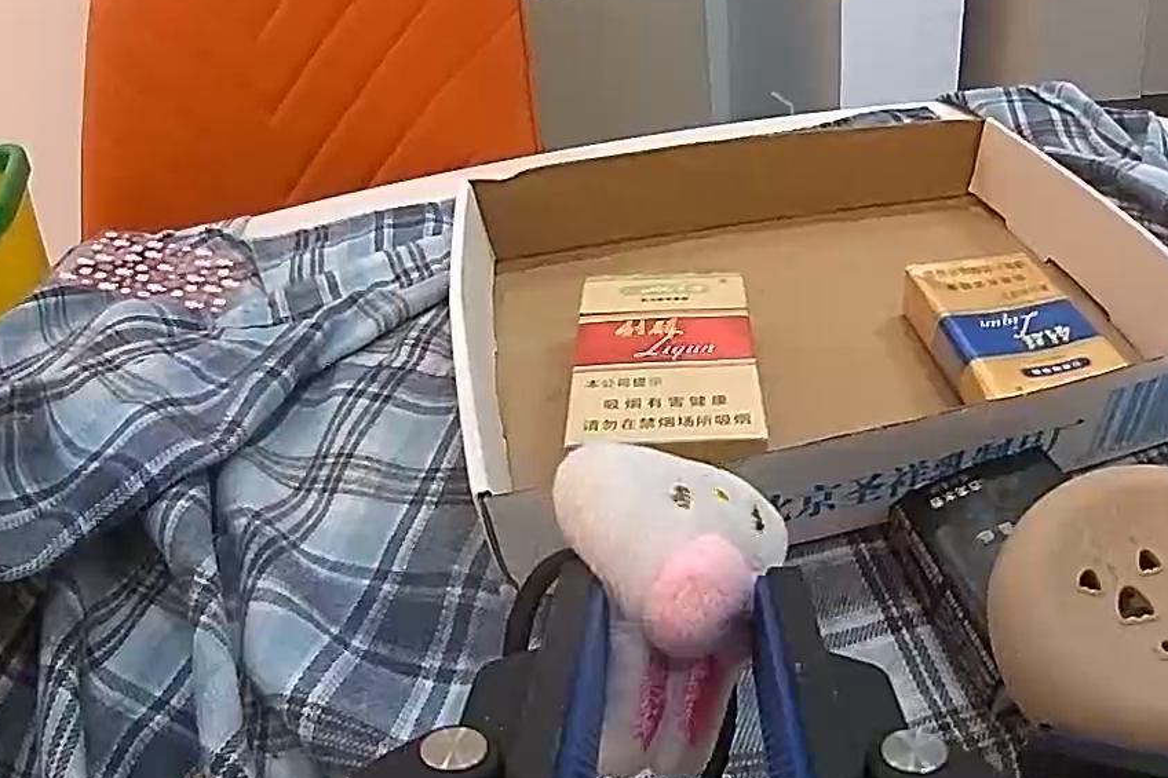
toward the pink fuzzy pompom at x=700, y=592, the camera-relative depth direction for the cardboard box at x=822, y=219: closer
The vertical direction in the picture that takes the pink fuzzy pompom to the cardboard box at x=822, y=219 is up.
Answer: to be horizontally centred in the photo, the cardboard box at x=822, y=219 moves left.
